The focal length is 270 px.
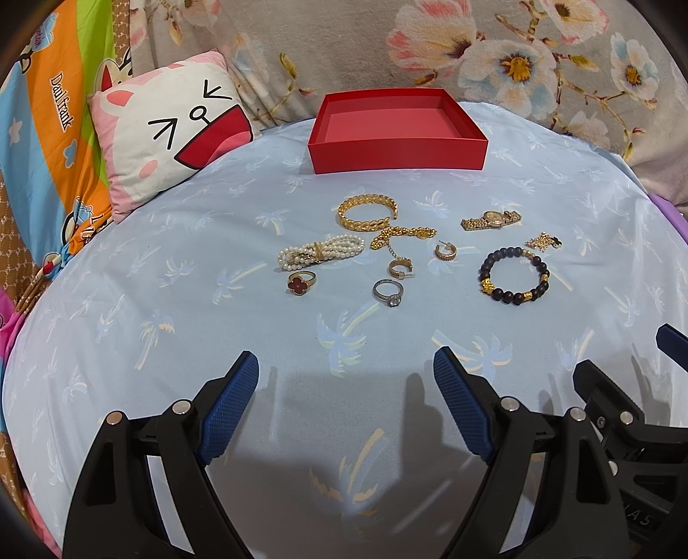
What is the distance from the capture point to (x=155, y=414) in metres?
0.123

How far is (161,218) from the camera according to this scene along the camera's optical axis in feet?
1.060

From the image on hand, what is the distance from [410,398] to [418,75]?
0.559m

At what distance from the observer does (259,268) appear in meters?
0.213

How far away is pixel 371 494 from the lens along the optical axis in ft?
0.300

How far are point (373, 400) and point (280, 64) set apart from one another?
63.5cm

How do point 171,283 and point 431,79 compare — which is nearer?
point 171,283

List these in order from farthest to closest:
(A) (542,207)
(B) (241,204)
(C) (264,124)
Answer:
(C) (264,124)
(B) (241,204)
(A) (542,207)

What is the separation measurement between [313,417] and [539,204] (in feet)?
1.059

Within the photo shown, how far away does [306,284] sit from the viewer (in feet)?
0.610

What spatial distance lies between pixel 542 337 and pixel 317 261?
0.572ft

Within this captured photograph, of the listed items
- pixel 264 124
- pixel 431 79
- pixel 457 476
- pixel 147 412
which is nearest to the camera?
pixel 457 476

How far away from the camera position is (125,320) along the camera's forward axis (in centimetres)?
18.2

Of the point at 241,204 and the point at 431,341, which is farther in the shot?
the point at 241,204

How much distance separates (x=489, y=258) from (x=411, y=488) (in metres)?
0.170

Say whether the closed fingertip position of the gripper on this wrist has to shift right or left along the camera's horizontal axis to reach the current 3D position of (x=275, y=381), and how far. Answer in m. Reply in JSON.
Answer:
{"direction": "left", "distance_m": 0.039}

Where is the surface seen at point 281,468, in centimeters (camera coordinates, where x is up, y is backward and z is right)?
(-9.3, -10.3, -3.1)

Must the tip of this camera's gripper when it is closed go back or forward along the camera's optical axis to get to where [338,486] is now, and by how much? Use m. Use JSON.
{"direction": "back", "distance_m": 0.035}

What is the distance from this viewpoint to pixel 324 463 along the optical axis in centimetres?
10.5

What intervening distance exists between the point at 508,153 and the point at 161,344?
0.510 m

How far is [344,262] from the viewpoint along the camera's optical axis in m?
0.207

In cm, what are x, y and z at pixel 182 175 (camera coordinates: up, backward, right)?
(20.4, -42.0, -31.8)

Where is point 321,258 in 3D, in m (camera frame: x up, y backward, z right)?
(0.016, -0.206, -0.018)

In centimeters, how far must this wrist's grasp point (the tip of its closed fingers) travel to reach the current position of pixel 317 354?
2.7

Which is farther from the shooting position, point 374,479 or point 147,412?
point 147,412

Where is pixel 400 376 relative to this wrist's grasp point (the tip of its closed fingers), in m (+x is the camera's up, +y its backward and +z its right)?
(-0.018, -0.005, 0.031)

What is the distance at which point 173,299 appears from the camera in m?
0.197
